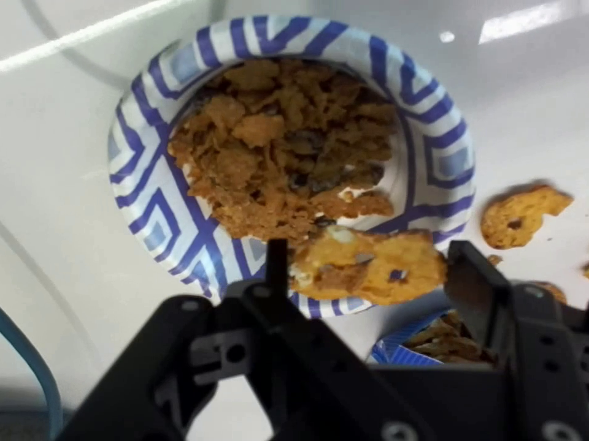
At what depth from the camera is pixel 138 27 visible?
18.6cm

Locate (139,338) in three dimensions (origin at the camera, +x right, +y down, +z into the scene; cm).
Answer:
(-3.5, 2.7, 10.1)

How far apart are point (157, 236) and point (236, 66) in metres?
0.082

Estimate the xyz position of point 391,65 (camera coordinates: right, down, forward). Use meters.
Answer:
(0.030, -0.049, 0.142)

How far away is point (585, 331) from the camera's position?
0.116 meters

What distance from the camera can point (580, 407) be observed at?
0.245 feet

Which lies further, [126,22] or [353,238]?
[126,22]

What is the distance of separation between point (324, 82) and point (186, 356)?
11.8 centimetres

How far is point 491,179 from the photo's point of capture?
0.211 metres

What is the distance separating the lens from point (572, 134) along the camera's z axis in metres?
0.193

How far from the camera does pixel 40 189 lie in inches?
9.88

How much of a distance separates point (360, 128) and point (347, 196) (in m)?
0.038

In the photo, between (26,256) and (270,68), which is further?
(26,256)

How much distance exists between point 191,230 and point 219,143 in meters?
0.049

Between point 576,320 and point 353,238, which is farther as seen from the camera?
point 353,238

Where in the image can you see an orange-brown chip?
(404, 264)

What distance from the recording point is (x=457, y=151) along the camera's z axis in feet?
0.532

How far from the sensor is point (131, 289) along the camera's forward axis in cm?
30.0
